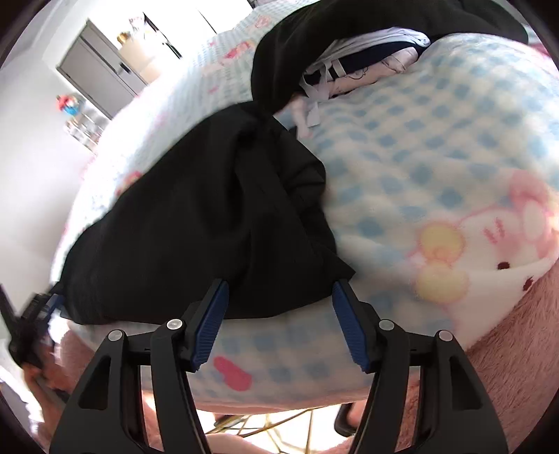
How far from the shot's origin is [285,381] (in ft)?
0.378

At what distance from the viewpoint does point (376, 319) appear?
0.257 feet

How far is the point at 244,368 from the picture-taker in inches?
5.03

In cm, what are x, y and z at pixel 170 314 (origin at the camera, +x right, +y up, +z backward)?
(-8.3, -6.5, -14.4)

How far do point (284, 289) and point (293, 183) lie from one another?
0.237 ft

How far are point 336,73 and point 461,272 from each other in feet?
0.802

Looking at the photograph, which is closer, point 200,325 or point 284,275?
point 200,325

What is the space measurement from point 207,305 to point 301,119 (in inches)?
7.68

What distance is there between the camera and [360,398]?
0.321 feet

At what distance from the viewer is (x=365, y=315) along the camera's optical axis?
3.13 inches

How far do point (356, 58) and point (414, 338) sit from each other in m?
0.282

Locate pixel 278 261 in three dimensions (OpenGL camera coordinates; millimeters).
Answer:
(0, -17, -122)

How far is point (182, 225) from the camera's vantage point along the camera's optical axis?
14.8 cm

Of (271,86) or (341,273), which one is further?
(271,86)

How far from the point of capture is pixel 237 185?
0.146 m

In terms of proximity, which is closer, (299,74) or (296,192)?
(296,192)

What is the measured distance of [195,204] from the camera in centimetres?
14.9
